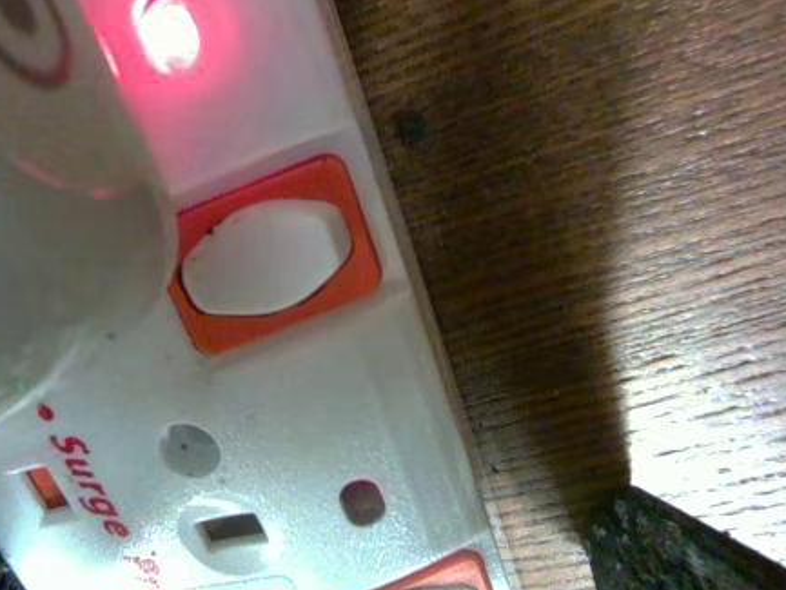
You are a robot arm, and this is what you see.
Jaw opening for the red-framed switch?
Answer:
1.5 centimetres
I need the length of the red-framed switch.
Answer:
2.2 centimetres
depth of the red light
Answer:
5.4 centimetres
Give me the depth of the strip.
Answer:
7.5 centimetres
